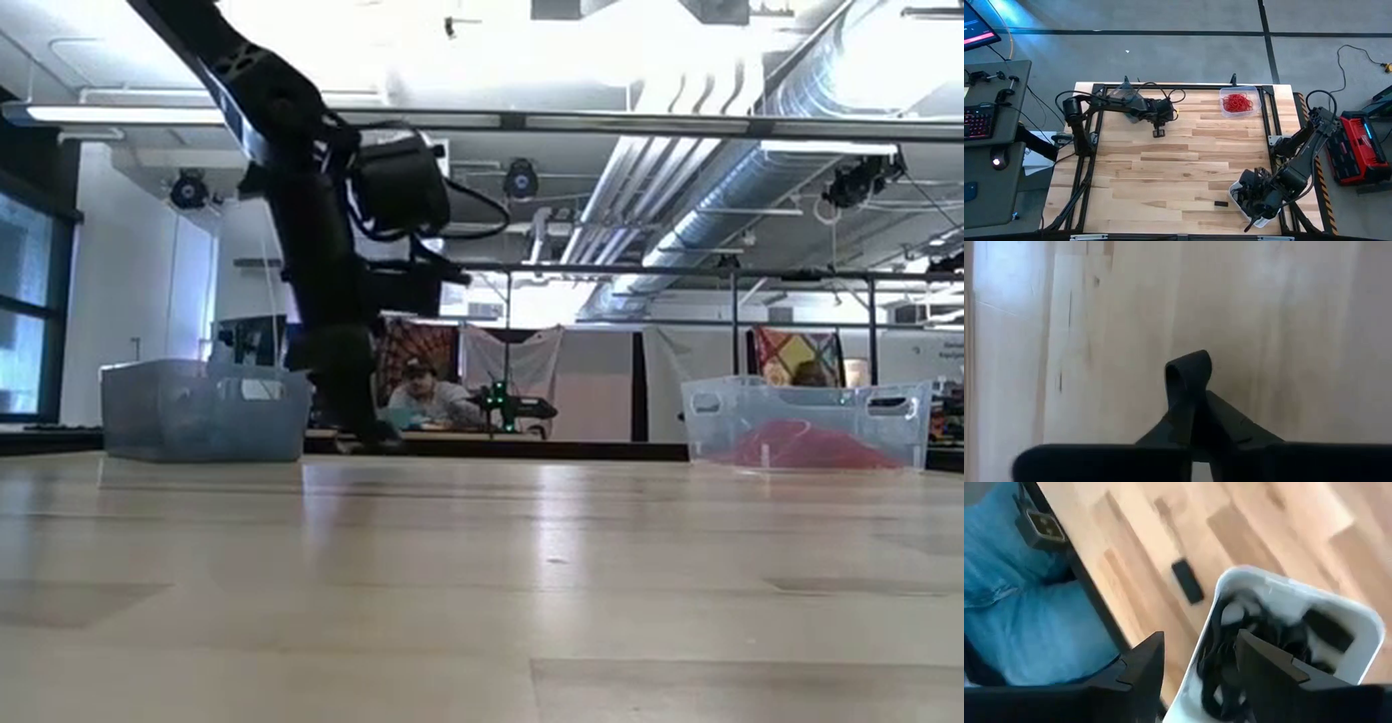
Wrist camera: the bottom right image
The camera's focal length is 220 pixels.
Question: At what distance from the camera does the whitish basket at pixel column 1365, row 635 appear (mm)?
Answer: 180 mm from the camera.

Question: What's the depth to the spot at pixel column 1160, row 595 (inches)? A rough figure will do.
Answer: 12 in from the camera.

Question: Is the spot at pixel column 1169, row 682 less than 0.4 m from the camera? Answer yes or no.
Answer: yes

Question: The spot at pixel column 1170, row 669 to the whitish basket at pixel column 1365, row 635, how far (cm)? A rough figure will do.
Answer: Straight line: 22 cm.

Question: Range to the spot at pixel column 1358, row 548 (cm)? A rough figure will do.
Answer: 24 cm or so.

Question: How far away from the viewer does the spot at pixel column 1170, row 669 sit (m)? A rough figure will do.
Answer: The depth is 0.30 m.

